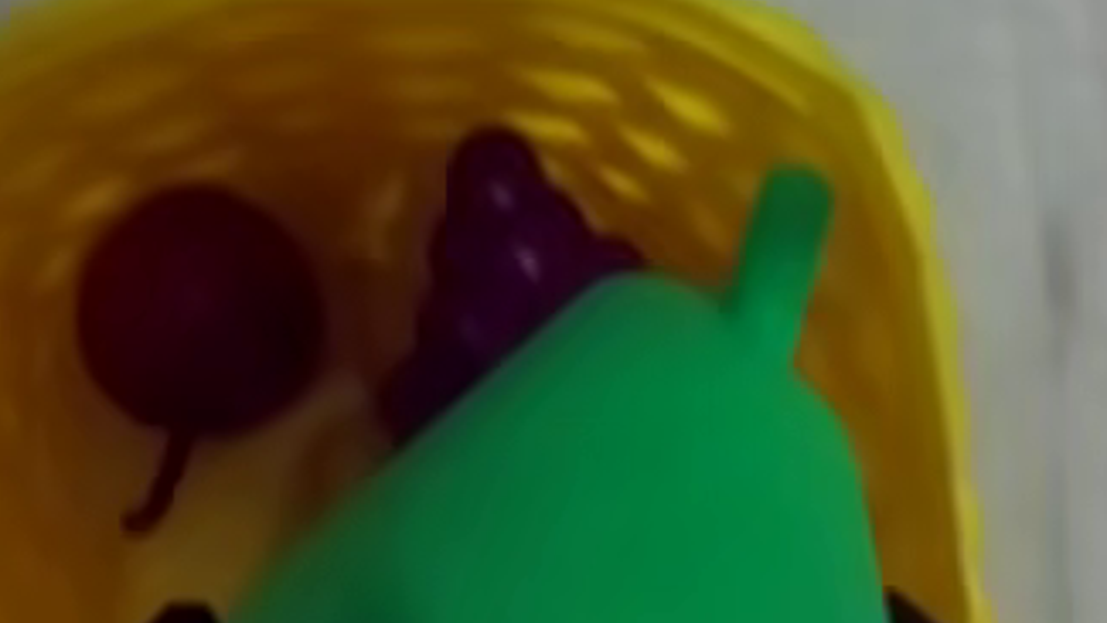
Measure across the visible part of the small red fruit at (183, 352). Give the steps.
Actual span ≈ 5.1 cm
Endpoints: (93, 249), (250, 428)
Apparent span = √((250 − 93)² + (428 − 249)²) = 238 px
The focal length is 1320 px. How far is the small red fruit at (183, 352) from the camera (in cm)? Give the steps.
Distance from the camera = focal length × actual span ÷ apparent span = 1320 × 5.1 ÷ 238 = 28.3 cm
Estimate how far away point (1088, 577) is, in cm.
29.6
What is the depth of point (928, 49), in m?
0.309
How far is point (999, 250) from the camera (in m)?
0.304
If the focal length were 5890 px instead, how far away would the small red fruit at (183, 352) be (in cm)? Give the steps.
Distance from the camera = focal length × actual span ÷ apparent span = 5890 × 5.1 ÷ 238 = 126.2 cm
